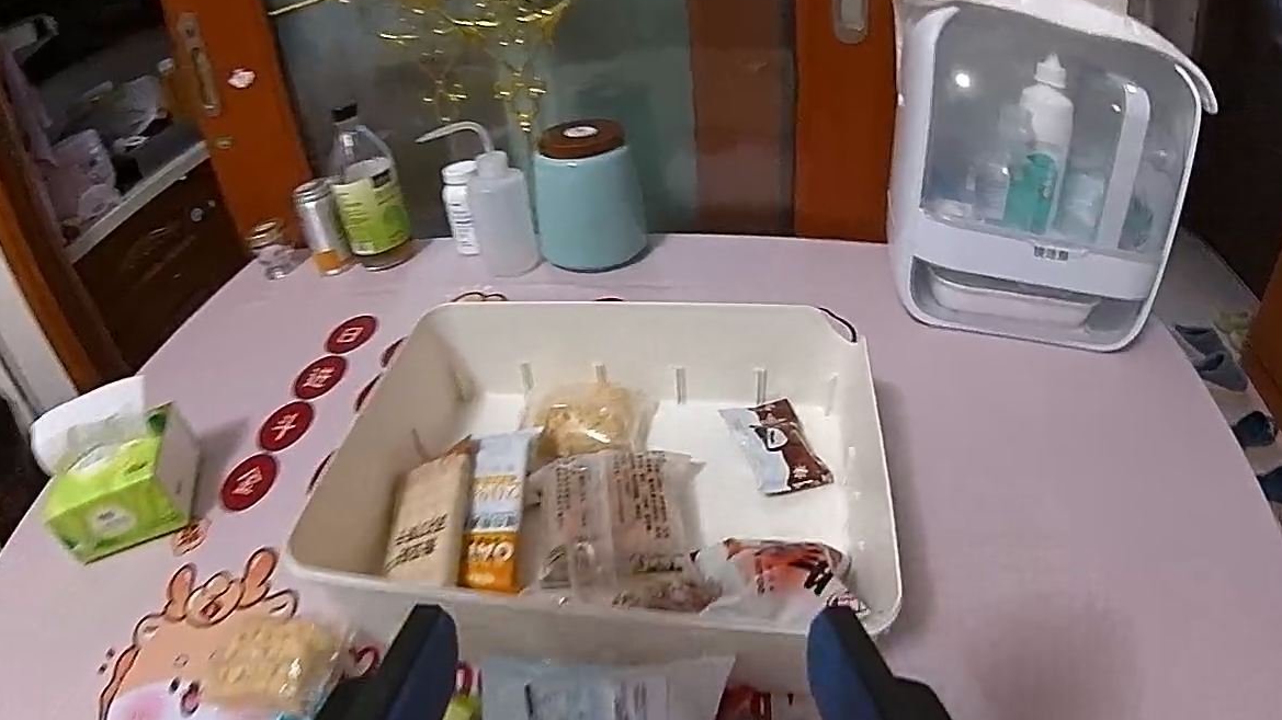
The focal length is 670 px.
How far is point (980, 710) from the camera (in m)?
0.31
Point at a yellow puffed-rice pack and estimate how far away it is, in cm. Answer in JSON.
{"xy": [269, 667], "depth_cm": 32.1}
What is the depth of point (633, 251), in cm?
66.3
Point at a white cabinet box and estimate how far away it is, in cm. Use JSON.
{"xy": [1036, 180], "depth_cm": 44.6}
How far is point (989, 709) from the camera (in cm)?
31.0
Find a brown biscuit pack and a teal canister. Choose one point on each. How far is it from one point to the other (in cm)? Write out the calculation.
Brown biscuit pack: at (428, 525), depth ≈ 39.4 cm
Teal canister: at (592, 196), depth ≈ 60.7 cm
Offset across the image ≈ 29.6 cm
Depth offset = 60.7 - 39.4 = 21.3 cm
Total distance = √(offset across the image² + depth offset²) = √(29.6² + 21.3²) = 36.5 cm
